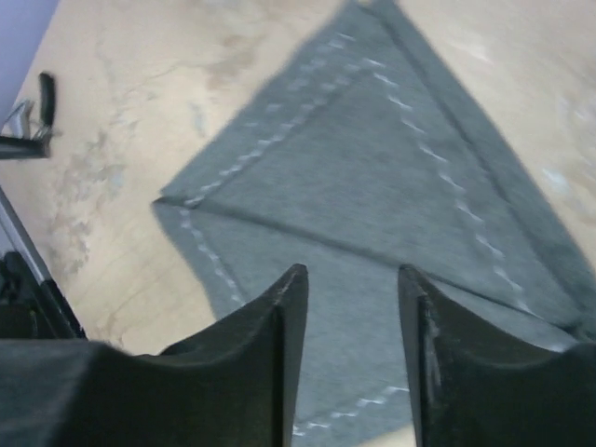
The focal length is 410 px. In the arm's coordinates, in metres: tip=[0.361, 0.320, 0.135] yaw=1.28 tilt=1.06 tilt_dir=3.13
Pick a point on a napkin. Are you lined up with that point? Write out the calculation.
Napkin: pixel (365, 177)
Spot straight below the gripper: (440, 270)
Offset right in the picture ≈ -0.051 m
Offset up in the picture ≈ 0.065 m
Picture right, in the arm's axes = (cos(yaw), sin(yaw)) = (cos(1.28), sin(1.28)) = (0.287, 0.958)
Picture up, in the arm's axes = (-sin(yaw), cos(yaw)) = (-0.958, 0.287)
Move = offset right · picture right + offset up · picture up = -0.051 · (0.287, 0.958) + 0.065 · (-0.958, 0.287) = (-0.077, -0.030) m
New position = tip + move = (0.361, 0.320) + (-0.077, -0.030) = (0.284, 0.290) m
Distance to move = √((-0.077)² + (-0.030)²) = 0.083 m
Lined up (within 0.02 m)? 0.083 ≥ 0.02, so no
